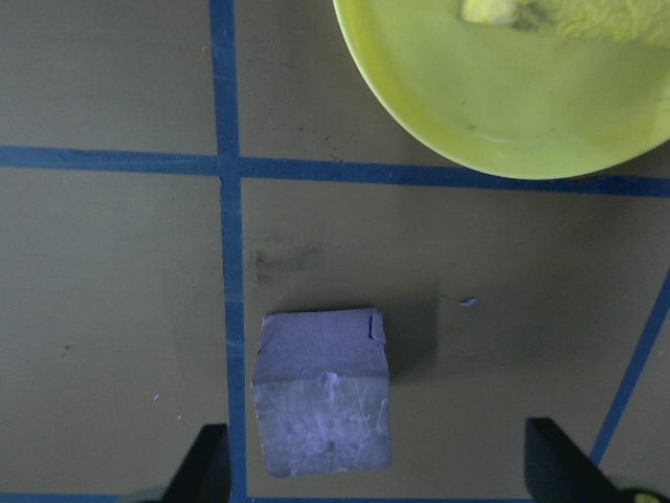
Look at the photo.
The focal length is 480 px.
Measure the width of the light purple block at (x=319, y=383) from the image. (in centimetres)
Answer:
5.9 cm
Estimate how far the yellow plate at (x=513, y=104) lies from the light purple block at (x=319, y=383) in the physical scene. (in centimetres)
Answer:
14.9 cm
